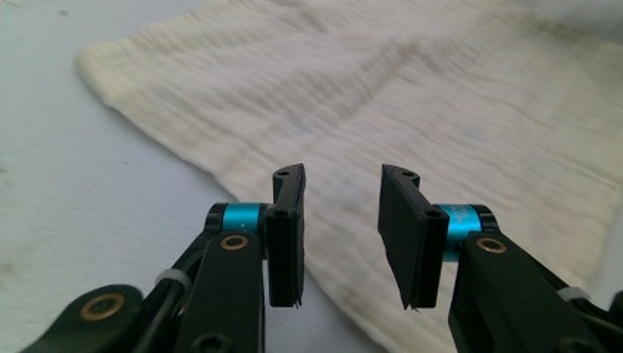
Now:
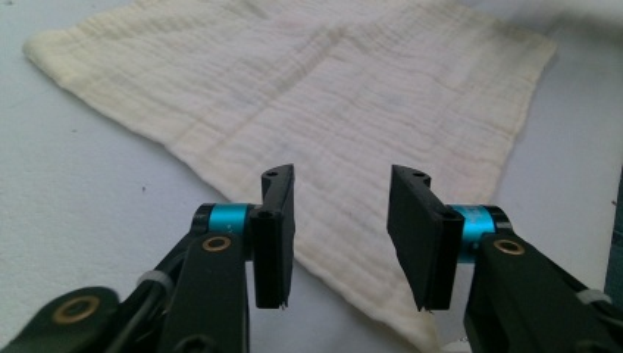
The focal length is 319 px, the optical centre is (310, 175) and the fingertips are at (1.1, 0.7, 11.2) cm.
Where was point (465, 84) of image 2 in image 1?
[555, 116]
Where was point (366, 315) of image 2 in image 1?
out of view
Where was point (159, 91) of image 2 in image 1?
[209, 108]
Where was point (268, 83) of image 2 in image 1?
[329, 108]
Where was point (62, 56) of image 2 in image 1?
[111, 72]
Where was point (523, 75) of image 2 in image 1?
out of view
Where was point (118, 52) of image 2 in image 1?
[168, 68]
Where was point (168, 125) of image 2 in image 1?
[218, 151]
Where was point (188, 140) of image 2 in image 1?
[239, 170]
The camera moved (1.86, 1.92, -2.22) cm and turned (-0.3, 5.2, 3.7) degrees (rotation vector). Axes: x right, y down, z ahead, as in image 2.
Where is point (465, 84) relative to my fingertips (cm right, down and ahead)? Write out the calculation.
Same point in image 1: (555, 116)
Lens distortion: small
Without the rotation = (555, 116) rotated by (0.3, -5.2, -3.7) degrees = (508, 104)
Parallax in x = 508 - 465 = 43 px
Pixels from centre = 508 - 310 = 198 px
Depth = (focal length * move right - pixels from centre * move ahead) / parallax = (319 * 1.86 - 198 * (-2.22)) / 43 = (593.34 - (-439.56)) / 43 = 1032.9 / 43 = 24.0 cm
Right of the camera = (x - centre x) * depth / focal length = (465 - 310) * 24.0 / 319 = 11.7 cm
Down from the camera = (y - centre y) * depth / focal length = (84 - 175) * 24.0 / 319 = -6.8 cm
From the fingertips = (right, down, depth) - fingertips = (11.7, -6.8, 24.0) - (1.1, 0.7, 11.2) = (10.6, -7.5, 12.8) cm
Between the fingers? no
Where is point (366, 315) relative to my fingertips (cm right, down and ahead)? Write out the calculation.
Same point in image 1: out of view, so can't triangulate
Depth: about 12.5 cm
Right of the camera = (x - centre x) * depth / focal length = (366 - 310) * 12.5 / 319 = 2.2 cm
Down from the camera = (y - centre y) * depth / focal length = (315 - 175) * 12.5 / 319 = 5.5 cm
From the fingertips = (right, down, depth) - fingertips = (2.2, 5.5, 12.5) - (1.1, 0.7, 11.2) = (1.1, 4.8, 1.3) cm
Between the fingers? no
